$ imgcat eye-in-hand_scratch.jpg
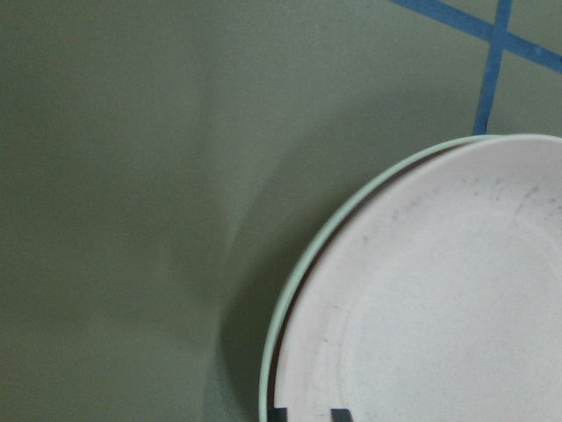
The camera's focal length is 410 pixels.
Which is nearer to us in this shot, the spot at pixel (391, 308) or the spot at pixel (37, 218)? The spot at pixel (37, 218)
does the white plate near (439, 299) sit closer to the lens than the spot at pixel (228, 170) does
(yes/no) No
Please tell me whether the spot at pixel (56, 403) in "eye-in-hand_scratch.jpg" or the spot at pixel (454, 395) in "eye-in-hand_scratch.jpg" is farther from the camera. The spot at pixel (454, 395) in "eye-in-hand_scratch.jpg"
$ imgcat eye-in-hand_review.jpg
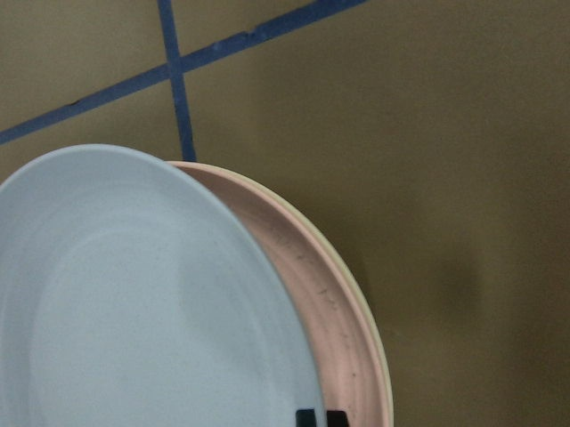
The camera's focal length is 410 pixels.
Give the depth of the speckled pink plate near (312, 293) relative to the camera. 0.191 m
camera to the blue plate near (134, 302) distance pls 0.202 m
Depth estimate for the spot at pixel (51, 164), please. 0.193 m
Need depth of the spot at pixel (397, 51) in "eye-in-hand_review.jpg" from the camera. 0.189 m
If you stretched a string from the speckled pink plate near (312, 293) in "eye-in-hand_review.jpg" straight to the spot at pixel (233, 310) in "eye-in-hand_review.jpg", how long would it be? 0.037 m
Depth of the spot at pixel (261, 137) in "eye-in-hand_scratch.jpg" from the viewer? 0.185 m
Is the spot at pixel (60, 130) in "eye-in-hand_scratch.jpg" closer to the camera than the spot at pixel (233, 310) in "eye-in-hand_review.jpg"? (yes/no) Yes
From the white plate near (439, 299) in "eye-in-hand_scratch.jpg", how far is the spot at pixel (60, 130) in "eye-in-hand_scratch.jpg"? 0.191 m
